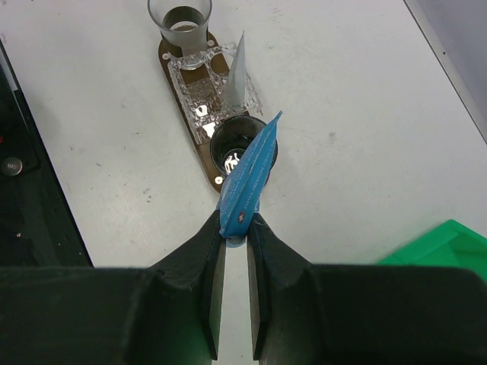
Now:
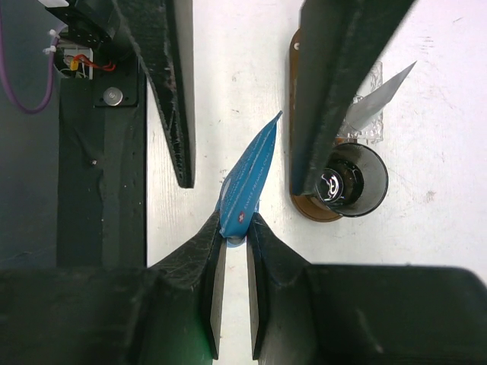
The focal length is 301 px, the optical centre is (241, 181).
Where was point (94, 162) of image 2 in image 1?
[19, 234]
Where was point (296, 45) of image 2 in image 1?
[164, 55]
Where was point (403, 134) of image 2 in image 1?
[289, 95]
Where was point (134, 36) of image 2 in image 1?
moved
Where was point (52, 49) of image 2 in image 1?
out of view
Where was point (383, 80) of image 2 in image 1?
[253, 57]
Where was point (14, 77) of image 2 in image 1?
out of view
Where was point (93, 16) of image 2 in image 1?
out of view
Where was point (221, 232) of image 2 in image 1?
on the gripper
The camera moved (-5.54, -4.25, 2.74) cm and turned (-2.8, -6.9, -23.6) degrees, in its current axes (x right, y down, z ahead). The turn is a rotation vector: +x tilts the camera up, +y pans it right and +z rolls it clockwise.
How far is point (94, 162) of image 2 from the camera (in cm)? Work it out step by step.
Same point in image 1: (19, 234)
Lens distortion: small
Corrected for the turn = (19, 234) rotated by (2.8, 6.9, 23.6) degrees = (70, 137)
Disparity in y = 137 − 162 = -25 px
Pixels from centre = 137 − 181 = -44 px
Depth = (focal length × move down − pixels from centre × move ahead) ÷ disparity = (301 × (-4.25) − (-44) × 2.74) ÷ (-25) = (-1279.25 − (-120.56)) ÷ (-25) = -1158.69 ÷ (-25) = 46.3 cm
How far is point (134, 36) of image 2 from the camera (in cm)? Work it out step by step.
Same point in image 1: it moved, so can't triangulate
Depth by eye ≈ 7.2 cm
